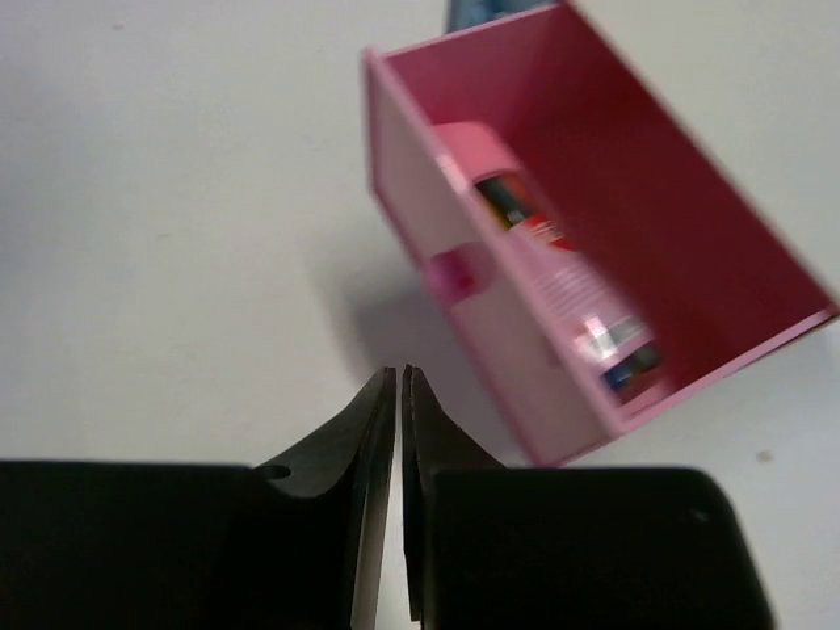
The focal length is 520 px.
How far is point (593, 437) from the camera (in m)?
0.138
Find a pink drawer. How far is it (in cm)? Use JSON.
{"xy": [646, 206], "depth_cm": 20.5}
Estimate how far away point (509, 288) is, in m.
0.149
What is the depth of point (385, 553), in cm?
5.3
